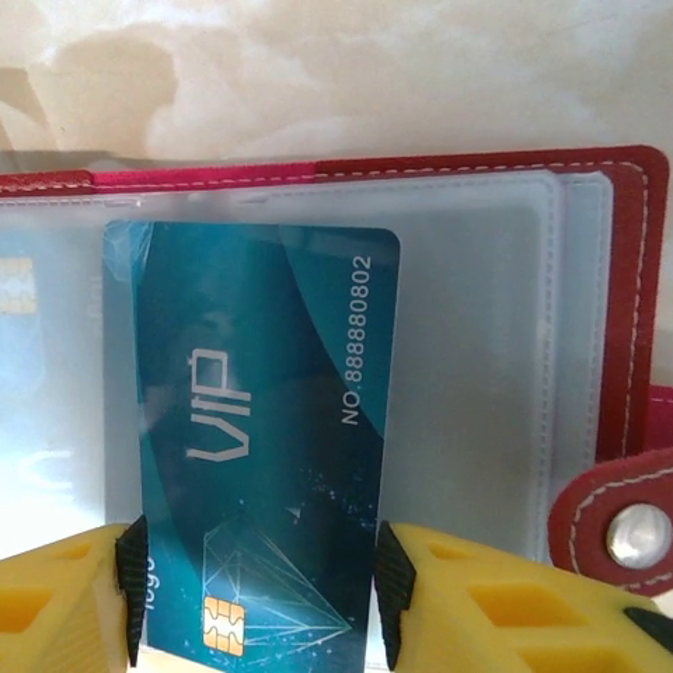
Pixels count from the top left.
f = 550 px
Input: For the tool to point directly at the blue plastic VIP card seen at (257, 407), does it move up or down in the camera picture?
Output: The answer is up.
